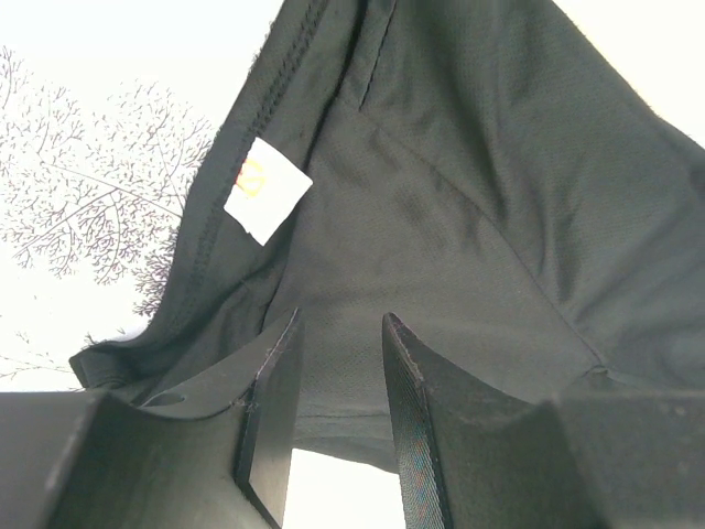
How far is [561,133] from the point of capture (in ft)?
0.580

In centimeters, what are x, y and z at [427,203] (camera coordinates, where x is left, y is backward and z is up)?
(-3.5, -17.8, 2.7)

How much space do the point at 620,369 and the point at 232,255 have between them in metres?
0.177

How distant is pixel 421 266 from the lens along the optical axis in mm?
188

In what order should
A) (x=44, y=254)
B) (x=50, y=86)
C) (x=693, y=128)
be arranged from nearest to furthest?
(x=50, y=86), (x=44, y=254), (x=693, y=128)

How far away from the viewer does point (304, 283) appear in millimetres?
158

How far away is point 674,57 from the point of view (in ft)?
0.568

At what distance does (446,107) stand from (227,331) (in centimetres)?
11.7

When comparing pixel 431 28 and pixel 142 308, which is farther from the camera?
pixel 142 308

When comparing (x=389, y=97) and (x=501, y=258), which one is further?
(x=501, y=258)

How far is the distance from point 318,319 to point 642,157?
15.9 cm

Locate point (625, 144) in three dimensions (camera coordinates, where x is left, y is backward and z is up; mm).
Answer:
(-122, -185, 53)

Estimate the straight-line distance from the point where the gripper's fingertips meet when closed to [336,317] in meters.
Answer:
0.015

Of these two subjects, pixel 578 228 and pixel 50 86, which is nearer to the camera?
pixel 50 86

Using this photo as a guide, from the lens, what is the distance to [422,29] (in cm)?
14.9

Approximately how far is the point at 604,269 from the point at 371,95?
0.116 meters

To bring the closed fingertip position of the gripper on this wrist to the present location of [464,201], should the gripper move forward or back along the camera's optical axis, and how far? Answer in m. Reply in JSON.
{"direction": "forward", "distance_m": 0.031}

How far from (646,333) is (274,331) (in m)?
0.164

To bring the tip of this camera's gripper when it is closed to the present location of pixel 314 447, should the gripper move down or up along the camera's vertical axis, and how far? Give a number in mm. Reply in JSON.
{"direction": "down", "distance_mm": 74}

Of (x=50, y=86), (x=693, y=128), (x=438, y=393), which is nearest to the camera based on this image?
(x=438, y=393)

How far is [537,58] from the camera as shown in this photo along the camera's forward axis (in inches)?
6.39

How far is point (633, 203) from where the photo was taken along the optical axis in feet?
0.634

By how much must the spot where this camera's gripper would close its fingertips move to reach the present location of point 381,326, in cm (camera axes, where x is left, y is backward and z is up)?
(-1.6, -2.0, -0.5)

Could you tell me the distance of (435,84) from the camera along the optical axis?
0.517 feet

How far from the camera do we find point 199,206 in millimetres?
149

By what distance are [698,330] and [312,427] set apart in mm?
178

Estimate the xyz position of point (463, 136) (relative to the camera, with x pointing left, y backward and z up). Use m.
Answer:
(-0.047, -0.168, 0.052)
